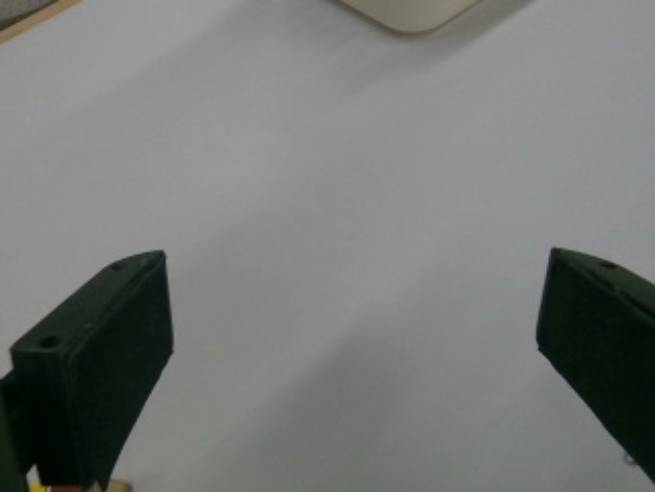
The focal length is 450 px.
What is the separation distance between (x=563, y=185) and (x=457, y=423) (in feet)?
0.325

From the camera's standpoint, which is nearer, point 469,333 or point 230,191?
point 469,333

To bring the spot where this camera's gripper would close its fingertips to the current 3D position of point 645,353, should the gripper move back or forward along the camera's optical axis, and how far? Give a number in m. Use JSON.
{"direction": "back", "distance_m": 0.039}

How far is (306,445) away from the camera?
0.137 meters

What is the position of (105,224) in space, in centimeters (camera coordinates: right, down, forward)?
(-10.1, -1.0, 19.8)

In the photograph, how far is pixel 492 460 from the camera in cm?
12.8

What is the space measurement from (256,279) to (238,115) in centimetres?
9.5

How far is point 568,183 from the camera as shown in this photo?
0.567 ft

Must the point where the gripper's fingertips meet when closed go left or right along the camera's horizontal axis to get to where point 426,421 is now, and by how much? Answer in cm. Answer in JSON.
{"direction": "right", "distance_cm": 2.6}

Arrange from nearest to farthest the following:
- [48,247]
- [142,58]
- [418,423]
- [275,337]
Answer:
[418,423] → [275,337] → [48,247] → [142,58]

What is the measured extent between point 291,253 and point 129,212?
8.2 centimetres

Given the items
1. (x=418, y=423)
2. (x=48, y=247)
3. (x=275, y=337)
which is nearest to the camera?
(x=418, y=423)

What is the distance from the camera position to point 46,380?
0.196 feet

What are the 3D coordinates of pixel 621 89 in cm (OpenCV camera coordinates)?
(12.4, -6.7, 19.3)

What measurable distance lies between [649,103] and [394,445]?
0.171 m

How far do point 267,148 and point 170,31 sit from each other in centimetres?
13.1

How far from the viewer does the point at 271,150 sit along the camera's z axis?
0.206m

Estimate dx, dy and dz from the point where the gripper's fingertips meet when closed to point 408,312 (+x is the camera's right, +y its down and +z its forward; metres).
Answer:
(0.023, 0.016, 0.042)

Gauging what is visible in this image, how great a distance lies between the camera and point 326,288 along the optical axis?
6.50 inches

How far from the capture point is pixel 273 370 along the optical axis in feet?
0.497

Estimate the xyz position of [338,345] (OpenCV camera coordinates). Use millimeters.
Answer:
(4, 34, 153)

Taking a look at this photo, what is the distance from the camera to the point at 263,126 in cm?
21.5

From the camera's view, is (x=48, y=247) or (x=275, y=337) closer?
(x=275, y=337)

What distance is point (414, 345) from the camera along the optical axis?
149 millimetres

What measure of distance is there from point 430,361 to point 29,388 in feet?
0.377

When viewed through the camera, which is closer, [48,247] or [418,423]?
[418,423]

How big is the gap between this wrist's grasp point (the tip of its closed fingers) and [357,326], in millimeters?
47
